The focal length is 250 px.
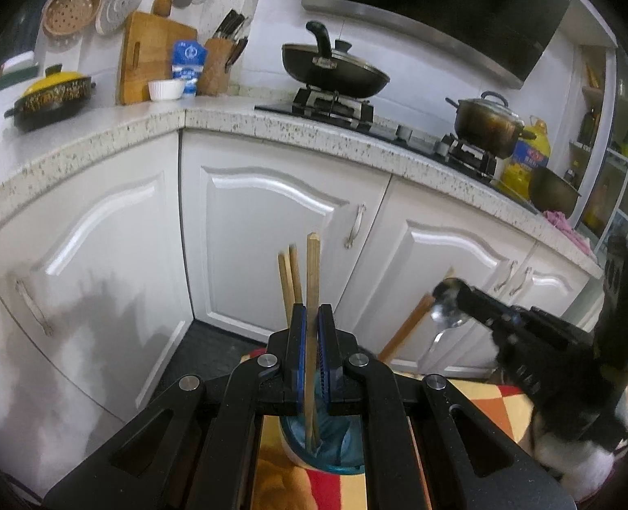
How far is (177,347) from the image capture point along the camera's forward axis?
714 millimetres

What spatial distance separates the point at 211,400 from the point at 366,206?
1.538ft

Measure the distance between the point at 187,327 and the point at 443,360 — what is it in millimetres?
929

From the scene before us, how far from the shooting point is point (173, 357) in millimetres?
716

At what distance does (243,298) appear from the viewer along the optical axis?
0.713m

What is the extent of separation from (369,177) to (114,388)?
0.715 m

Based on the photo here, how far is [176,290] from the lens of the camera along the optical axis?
648 millimetres

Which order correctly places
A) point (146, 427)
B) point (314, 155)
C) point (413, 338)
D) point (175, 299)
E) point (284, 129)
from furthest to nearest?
1. point (413, 338)
2. point (175, 299)
3. point (314, 155)
4. point (284, 129)
5. point (146, 427)

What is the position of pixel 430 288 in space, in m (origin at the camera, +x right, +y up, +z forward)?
(0.298, -0.086, 0.588)

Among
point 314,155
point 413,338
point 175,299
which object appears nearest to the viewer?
point 314,155

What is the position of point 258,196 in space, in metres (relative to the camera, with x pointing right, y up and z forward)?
(-0.117, 0.124, 0.511)

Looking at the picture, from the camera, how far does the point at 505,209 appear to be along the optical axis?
410 mm

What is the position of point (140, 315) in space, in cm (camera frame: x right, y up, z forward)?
(-40.5, -14.2, 47.1)

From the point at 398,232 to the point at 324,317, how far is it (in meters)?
0.448

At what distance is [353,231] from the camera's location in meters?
0.508

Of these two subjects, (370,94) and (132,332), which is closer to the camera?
(132,332)

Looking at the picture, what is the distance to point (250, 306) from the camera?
2.383 ft

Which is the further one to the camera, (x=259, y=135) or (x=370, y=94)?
(x=370, y=94)

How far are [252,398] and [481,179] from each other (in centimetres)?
61.9

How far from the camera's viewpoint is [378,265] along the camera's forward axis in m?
0.571

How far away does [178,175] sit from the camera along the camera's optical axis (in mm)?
501

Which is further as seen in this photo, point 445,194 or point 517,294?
point 517,294

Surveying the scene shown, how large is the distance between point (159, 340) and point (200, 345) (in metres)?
0.224
